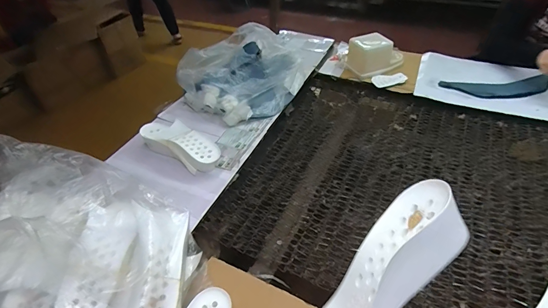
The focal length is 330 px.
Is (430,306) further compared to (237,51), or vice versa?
(237,51)

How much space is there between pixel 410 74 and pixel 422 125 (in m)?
0.225

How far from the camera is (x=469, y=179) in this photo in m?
0.767

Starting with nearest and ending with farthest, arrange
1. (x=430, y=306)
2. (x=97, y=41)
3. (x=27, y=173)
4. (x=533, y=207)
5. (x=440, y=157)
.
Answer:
(x=27, y=173) < (x=430, y=306) < (x=533, y=207) < (x=440, y=157) < (x=97, y=41)

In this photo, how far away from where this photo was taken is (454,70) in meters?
1.075

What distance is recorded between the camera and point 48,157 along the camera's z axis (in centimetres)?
52.3

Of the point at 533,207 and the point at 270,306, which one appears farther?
the point at 533,207

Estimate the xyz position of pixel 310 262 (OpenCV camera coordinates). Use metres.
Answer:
(0.072, 0.213, 0.637)

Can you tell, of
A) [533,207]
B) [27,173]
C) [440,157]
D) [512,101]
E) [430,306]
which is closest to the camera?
[27,173]

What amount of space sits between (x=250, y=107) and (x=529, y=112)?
76.7cm

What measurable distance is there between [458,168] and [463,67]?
1.596 ft

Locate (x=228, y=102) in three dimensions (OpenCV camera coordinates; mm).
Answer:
(-118, -134, 848)

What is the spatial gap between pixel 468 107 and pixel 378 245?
2.743 ft

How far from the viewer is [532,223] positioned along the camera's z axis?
661 mm

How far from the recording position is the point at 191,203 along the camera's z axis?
2.056 ft

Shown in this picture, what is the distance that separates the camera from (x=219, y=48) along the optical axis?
1.038 metres

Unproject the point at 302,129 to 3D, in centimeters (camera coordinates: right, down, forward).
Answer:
(8.2, -6.9, 93.7)

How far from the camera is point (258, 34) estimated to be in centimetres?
110.6

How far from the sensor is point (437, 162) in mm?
813

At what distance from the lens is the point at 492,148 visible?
83.1 cm

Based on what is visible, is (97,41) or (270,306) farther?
(97,41)

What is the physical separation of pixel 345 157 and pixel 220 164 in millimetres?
324

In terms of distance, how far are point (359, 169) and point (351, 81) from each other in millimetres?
394
